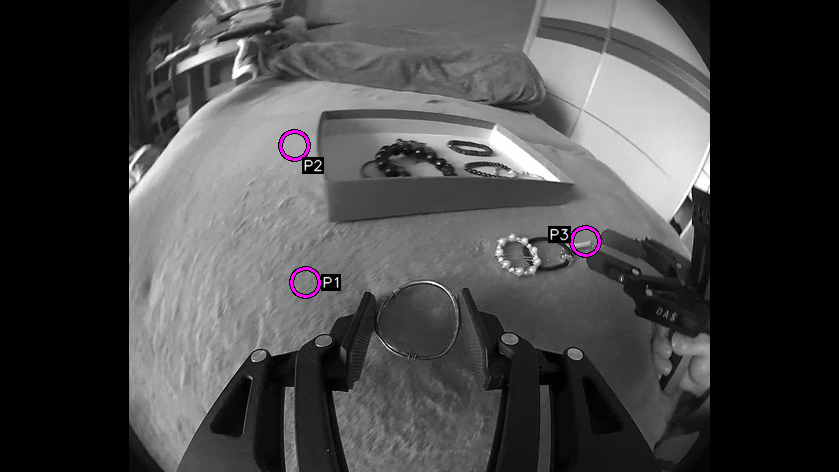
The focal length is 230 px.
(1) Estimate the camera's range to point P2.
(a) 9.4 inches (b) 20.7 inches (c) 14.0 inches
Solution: (a)
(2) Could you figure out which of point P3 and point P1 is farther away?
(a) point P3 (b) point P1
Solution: (a)
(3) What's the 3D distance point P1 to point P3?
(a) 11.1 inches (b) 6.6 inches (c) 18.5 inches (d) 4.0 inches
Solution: (a)
